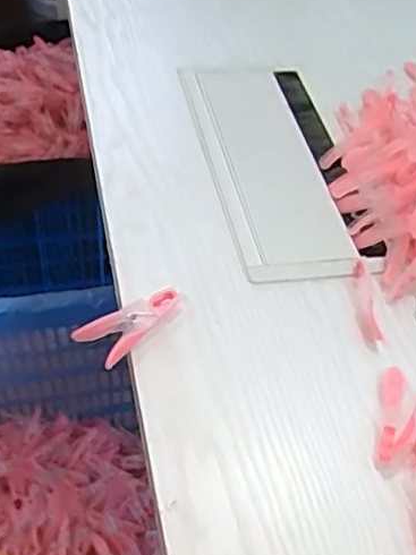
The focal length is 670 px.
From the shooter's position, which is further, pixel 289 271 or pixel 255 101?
pixel 255 101

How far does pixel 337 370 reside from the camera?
1.444ft

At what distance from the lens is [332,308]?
0.481m

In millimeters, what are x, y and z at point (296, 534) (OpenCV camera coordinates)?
(50, 146, 358)

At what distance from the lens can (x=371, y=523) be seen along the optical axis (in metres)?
0.365

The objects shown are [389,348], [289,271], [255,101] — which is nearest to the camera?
[389,348]

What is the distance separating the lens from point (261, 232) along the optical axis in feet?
1.738

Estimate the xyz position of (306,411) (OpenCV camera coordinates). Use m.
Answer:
(0.063, 0.087, 0.416)

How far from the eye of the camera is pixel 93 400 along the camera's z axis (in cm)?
104.8

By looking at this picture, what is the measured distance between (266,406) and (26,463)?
61.3 cm

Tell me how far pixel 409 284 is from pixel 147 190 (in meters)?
0.214

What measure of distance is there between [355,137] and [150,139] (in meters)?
0.173

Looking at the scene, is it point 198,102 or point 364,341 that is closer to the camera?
point 364,341

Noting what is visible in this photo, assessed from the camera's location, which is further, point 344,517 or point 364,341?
point 364,341

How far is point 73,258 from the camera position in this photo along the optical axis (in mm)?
1222

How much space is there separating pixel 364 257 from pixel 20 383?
2.098ft

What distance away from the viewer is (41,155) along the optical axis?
3.772 feet

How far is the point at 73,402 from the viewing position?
3.421 feet

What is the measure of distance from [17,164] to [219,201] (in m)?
0.671

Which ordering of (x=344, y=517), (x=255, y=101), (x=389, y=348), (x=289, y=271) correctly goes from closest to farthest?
1. (x=344, y=517)
2. (x=389, y=348)
3. (x=289, y=271)
4. (x=255, y=101)

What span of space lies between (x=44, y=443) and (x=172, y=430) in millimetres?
643

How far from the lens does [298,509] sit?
1.209 ft

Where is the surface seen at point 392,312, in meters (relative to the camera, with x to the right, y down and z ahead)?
(0.132, 0.027, 0.482)
